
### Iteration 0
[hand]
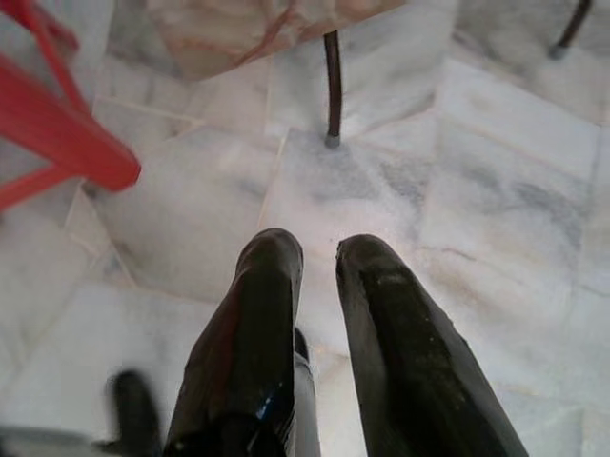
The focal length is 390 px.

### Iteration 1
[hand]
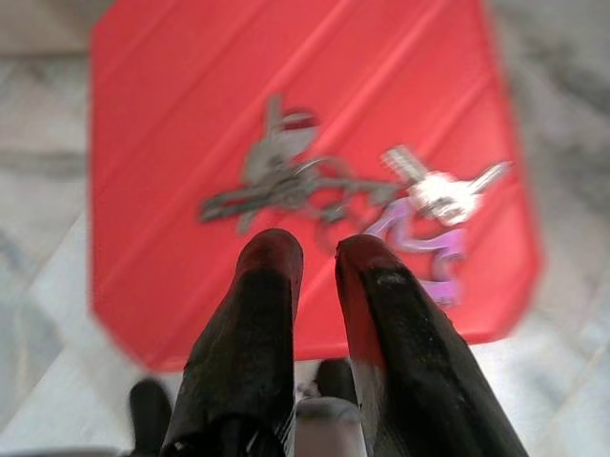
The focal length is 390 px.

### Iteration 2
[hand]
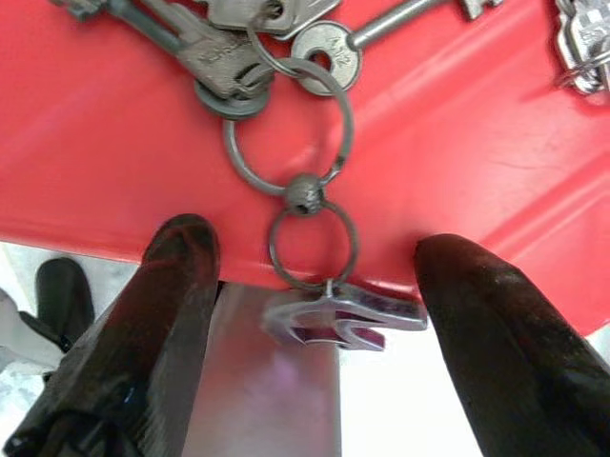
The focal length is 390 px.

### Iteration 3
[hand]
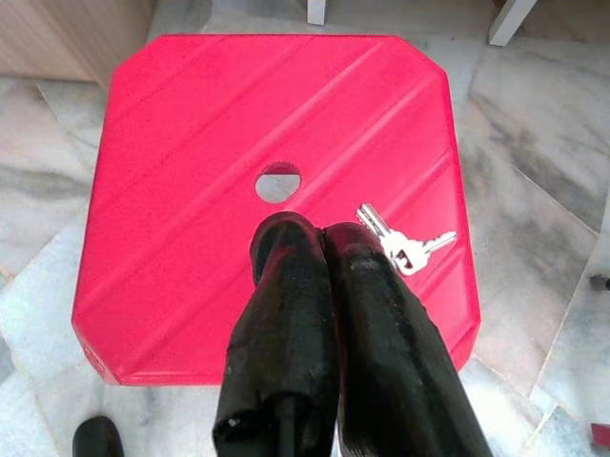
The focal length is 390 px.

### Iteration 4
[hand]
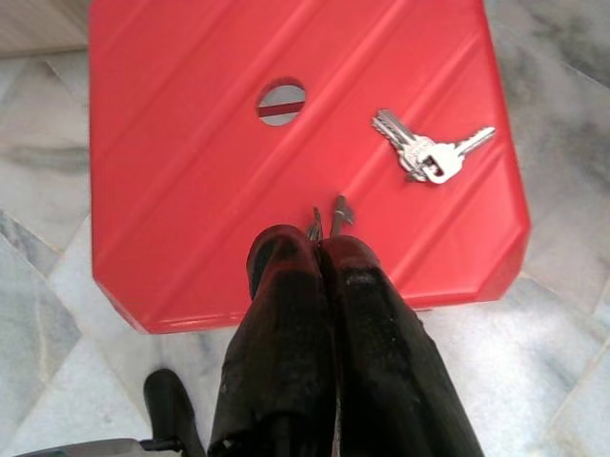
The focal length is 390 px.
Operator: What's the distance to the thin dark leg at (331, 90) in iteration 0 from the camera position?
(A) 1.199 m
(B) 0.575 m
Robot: B
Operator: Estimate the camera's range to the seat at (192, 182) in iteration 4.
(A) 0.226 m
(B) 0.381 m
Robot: A
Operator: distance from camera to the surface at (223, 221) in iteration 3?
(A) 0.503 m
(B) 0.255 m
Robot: B
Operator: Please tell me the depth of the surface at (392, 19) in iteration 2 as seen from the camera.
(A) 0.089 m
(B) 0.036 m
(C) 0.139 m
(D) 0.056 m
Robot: A
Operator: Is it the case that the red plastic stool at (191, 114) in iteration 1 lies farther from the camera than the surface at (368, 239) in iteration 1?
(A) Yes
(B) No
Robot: A
